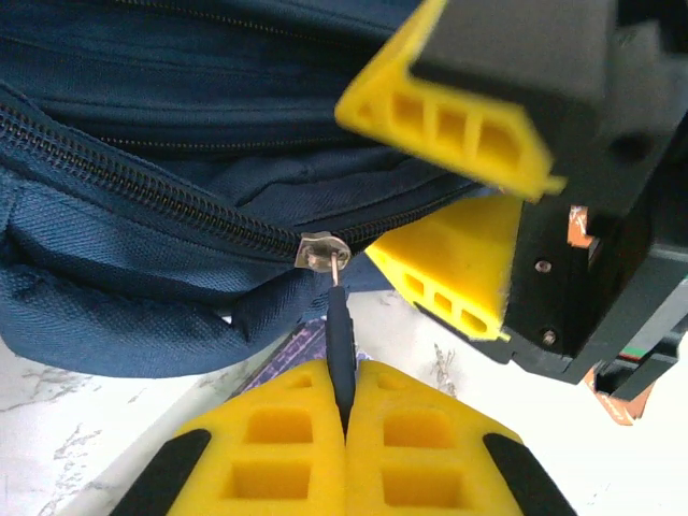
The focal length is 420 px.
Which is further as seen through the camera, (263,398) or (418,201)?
(418,201)

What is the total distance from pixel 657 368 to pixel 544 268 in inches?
1.46

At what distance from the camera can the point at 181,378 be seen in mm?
174

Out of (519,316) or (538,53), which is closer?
(538,53)

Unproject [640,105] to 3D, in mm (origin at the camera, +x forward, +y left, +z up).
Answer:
(65, -47, 24)

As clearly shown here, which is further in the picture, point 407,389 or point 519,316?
point 519,316

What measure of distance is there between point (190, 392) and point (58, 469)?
5.0cm

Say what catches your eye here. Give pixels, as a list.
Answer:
- navy fabric student bag (162, 215)

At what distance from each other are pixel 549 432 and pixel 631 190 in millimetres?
240

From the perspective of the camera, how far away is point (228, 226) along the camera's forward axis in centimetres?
11.2

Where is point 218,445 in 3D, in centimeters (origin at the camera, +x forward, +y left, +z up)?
(6.0, 1.8, -2.7)

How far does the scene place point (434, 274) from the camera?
0.14m

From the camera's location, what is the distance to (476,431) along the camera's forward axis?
6.4 centimetres

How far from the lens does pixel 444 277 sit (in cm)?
13.4

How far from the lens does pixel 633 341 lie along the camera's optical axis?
101 mm

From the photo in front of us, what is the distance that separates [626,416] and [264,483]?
0.31 meters

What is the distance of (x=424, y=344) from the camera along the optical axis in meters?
0.23

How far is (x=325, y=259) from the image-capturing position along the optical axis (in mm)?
115
